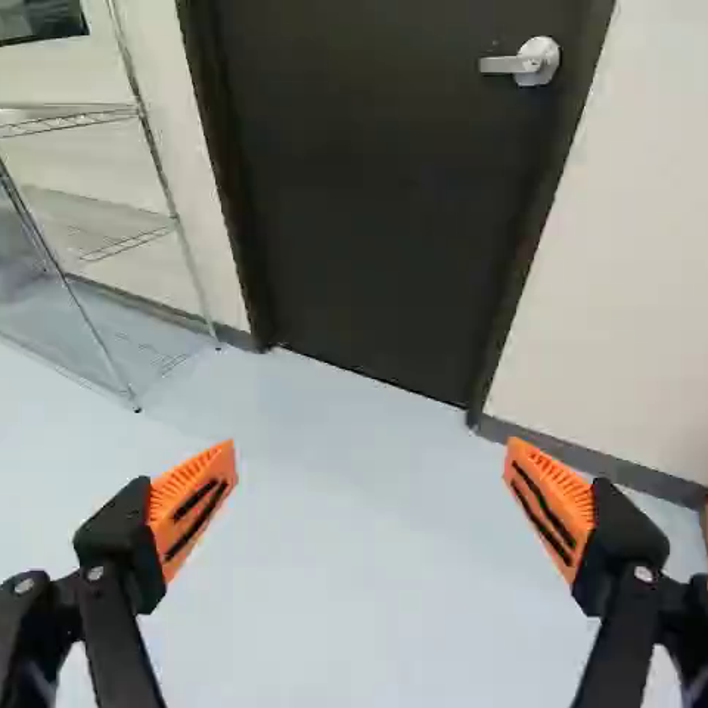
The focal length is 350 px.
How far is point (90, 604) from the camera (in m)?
0.097
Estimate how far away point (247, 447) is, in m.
1.141
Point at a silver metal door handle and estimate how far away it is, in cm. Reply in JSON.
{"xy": [524, 62], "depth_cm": 66.9}
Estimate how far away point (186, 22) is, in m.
0.841
